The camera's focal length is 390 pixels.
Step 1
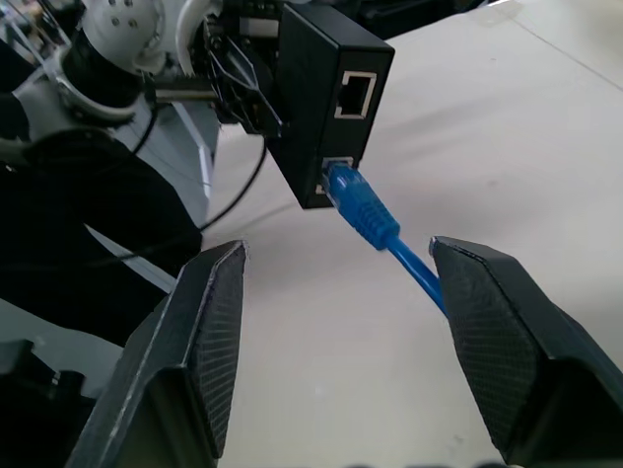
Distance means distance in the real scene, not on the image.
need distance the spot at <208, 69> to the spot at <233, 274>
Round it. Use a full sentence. The straight-line distance between the spot at <208, 69> and the spot at <233, 274> is 15 centimeters.
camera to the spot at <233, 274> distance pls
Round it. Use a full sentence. Relative to the camera, the spot at <233, 274> sits at a depth of 8 centimeters.
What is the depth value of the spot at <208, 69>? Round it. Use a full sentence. The depth of the spot at <208, 69> is 20 centimeters.
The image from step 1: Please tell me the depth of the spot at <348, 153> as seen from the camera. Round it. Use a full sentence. The spot at <348, 153> sits 14 centimeters from the camera.
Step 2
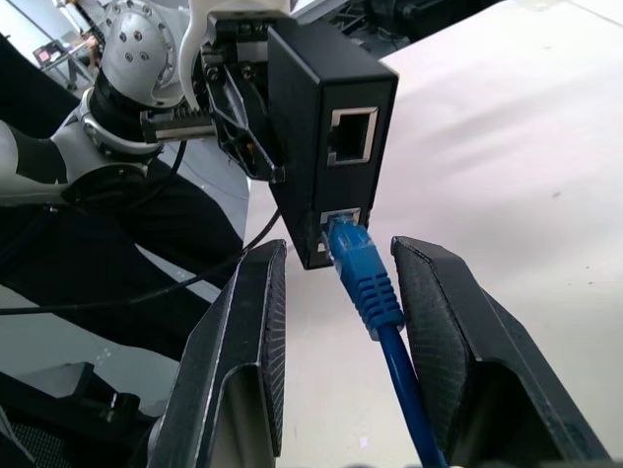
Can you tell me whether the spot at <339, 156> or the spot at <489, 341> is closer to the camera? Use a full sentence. Between the spot at <339, 156> and the spot at <489, 341>, the one more in the foreground is the spot at <489, 341>.
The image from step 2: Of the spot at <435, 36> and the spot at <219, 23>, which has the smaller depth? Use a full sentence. Of the spot at <219, 23> and the spot at <435, 36>, the one nearer the lens is the spot at <219, 23>.
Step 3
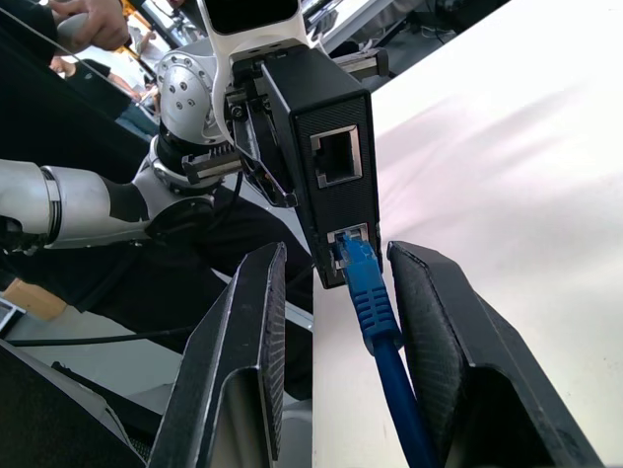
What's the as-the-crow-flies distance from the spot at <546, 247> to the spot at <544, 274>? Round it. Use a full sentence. Measured in 3D, the distance from the spot at <546, 247> to the spot at <544, 274> is 2 centimeters.
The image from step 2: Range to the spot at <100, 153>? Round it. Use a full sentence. Seen from the camera, the spot at <100, 153> lies at a depth of 27 centimeters.
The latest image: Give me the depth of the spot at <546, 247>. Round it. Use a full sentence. From where the picture was taken, the spot at <546, 247> is about 23 centimeters away.
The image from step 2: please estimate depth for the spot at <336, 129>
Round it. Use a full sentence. The z-distance from the camera to the spot at <336, 129> is 10 centimeters.
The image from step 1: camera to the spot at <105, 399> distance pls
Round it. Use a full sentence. Relative to the camera, the spot at <105, 399> sits at a depth of 6 centimeters.
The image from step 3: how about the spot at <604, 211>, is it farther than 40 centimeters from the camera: No
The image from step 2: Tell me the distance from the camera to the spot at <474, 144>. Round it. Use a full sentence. The range from the camera to the spot at <474, 144> is 32 centimeters.
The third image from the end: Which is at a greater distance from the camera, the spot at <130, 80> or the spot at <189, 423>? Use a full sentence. Looking at the spot at <130, 80> and the spot at <189, 423>, the one further back is the spot at <130, 80>.
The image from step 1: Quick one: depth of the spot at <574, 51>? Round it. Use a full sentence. The spot at <574, 51> lies at roughly 37 centimeters from the camera.
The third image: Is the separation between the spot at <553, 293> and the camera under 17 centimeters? No
